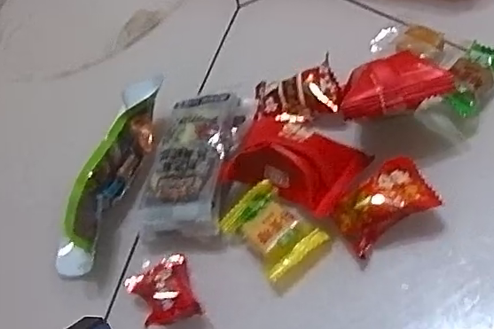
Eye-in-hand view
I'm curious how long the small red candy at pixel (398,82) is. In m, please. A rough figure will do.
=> Approx. 0.05 m.
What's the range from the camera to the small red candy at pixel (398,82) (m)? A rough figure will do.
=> Approx. 0.29 m.
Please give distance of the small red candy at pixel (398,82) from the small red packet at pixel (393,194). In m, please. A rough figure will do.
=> Approx. 0.05 m.
